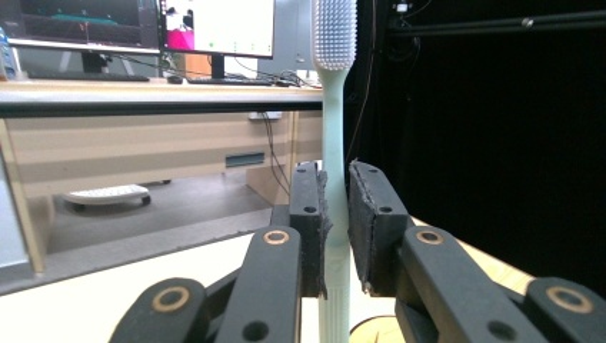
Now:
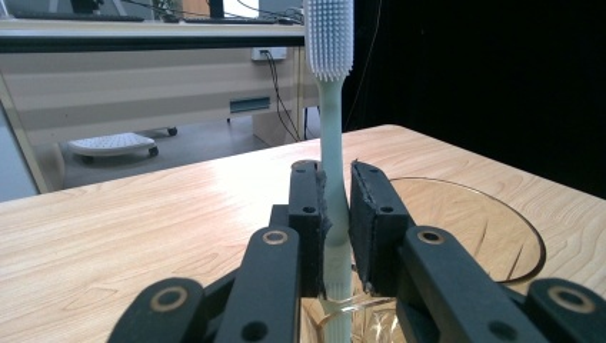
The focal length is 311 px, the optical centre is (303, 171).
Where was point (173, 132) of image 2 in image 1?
[167, 182]
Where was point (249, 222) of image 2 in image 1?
hidden
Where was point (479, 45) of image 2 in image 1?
[460, 115]
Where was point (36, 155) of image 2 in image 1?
[28, 206]
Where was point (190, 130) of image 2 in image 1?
[184, 181]
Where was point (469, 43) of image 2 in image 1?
[451, 113]
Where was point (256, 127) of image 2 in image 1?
[250, 181]
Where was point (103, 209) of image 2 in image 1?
[107, 303]
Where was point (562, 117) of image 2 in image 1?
[538, 187]
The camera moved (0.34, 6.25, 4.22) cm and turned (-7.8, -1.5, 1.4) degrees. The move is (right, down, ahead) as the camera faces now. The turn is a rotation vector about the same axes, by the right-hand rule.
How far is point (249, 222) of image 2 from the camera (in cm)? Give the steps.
Same point in image 1: hidden, so can't triangulate
Estimated depth ≈ 30.0 cm
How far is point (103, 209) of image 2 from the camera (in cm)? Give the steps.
Same point in image 1: (107, 303)
Lens distortion: small
Corrected for the turn = (107, 303) rotated by (7.8, 1.5, -1.4) degrees = (130, 258)
Parallax in y = 258 − 209 = 49 px
Pixels from centre = 258 − 171 = 87 px
Depth = (focal length × move down − pixels from centre × move ahead) / parallax = (311 × 6.25 − 87 × 4.22) / 49 = (1943.75 − 367.14) / 49 = 1576.61 / 49 = 32.2 cm
